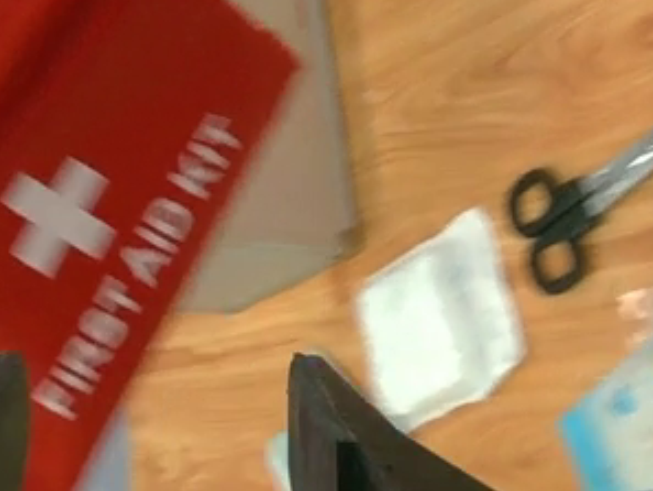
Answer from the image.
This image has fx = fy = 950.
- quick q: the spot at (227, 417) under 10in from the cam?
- No.
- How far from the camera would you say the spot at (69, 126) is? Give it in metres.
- Around 0.292m.
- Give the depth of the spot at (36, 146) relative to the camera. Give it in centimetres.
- Around 28.6cm.
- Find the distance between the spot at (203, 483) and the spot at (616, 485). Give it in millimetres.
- Around 392mm.
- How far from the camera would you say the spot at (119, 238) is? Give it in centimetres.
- Around 31.3cm.
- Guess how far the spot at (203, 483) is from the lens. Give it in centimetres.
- Around 73.1cm.
